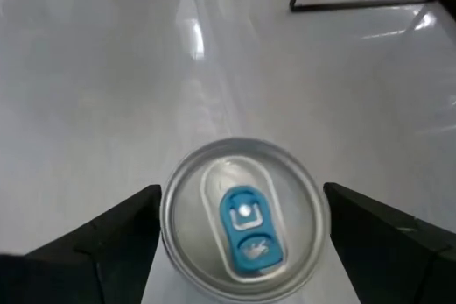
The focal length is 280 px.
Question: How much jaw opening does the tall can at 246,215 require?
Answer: Approximately 5.6cm

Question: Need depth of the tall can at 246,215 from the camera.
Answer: Approximately 9.3cm

